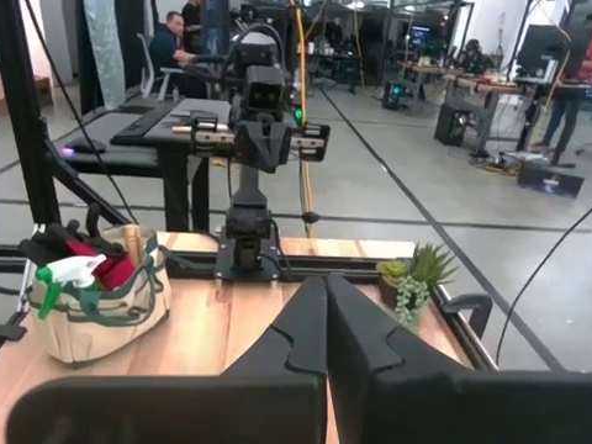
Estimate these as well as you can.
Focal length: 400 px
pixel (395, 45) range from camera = 634.9 cm
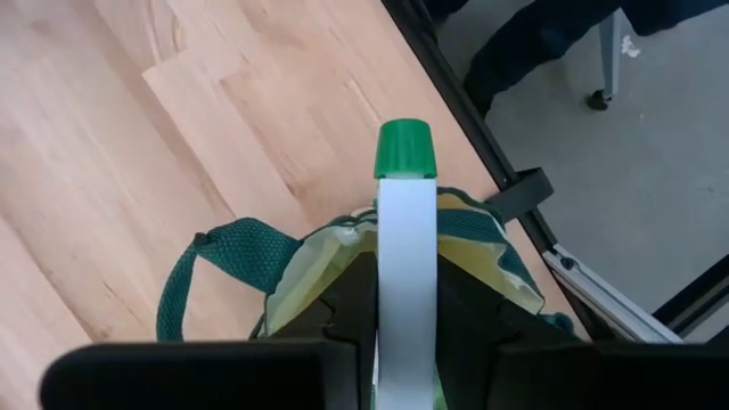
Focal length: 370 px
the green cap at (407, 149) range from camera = 8.9 cm
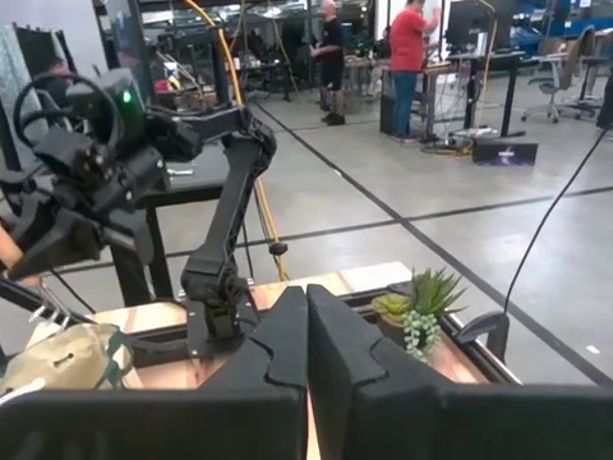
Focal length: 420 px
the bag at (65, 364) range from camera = 48.5 cm
